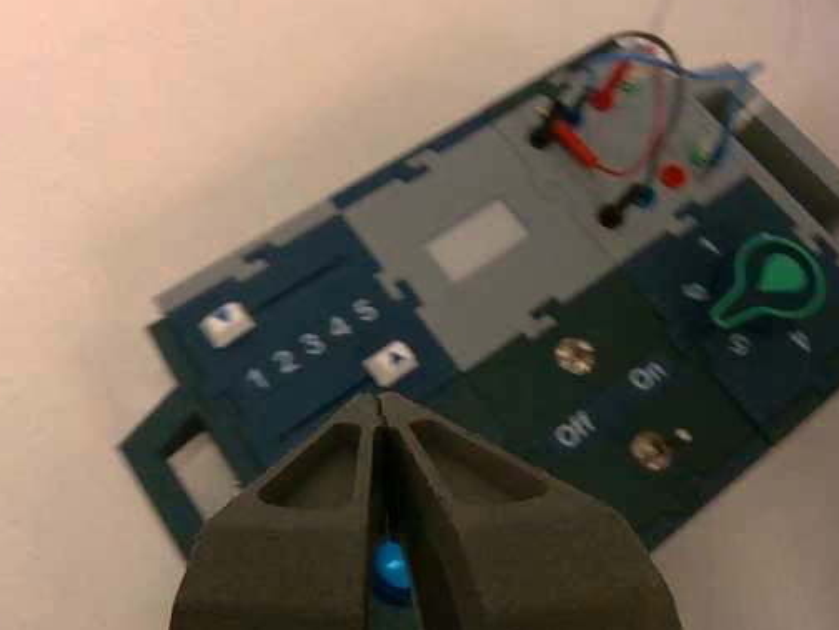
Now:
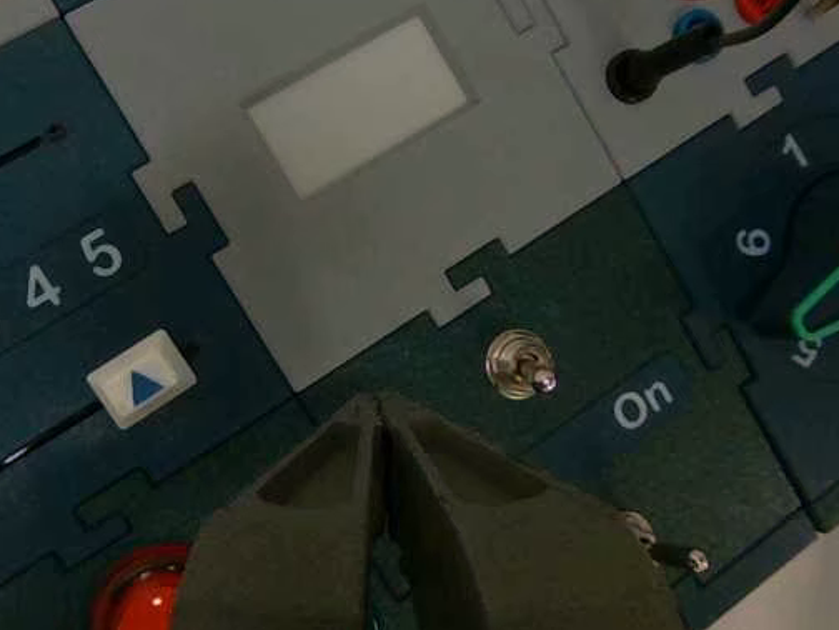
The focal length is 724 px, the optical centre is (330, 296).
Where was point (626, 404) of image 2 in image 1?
[636, 374]
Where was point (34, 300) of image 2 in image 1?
[336, 332]
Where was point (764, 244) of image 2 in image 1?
[700, 290]
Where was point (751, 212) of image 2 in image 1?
[690, 276]
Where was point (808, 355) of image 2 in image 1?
[739, 347]
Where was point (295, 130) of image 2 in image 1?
[447, 253]
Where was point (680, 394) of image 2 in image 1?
[667, 369]
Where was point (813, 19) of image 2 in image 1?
[702, 182]
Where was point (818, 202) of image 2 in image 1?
[724, 267]
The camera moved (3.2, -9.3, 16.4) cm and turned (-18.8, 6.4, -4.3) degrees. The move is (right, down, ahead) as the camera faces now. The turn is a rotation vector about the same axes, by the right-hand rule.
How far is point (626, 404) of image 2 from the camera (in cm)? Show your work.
Match in image 1: (636, 374)
Lens distortion: small
Corrected for the turn = (636, 374) rotated by (18.8, -6.4, 4.3) degrees = (550, 155)
Disparity in y = 155 - 404 = -249 px
Pixels from centre = 155 - 296 = -141 px
Depth = (focal length * move down - pixels from centre * move ahead) / disparity = (724 * (-9.3) - (-141) * 16.4) / (-249) = (-6733.2 - (-2312.4)) / (-249) = -4420.8 / (-249) = 17.8 cm
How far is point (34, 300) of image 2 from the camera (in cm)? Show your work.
Match in image 1: (336, 332)
Lens distortion: small
Corrected for the turn = (336, 332) rotated by (18.8, -6.4, 4.3) degrees = (259, 86)
Disparity in x = 259 - 34 = 225 px
Pixels from centre = 259 - 330 = -71 px
Depth = (focal length * move right - pixels from centre * move ahead) / disparity = (724 * 3.2 - (-71) * 16.4) / 225 = (2316.8 - (-1164.4)) / 225 = 3481.2 / 225 = 15.5 cm
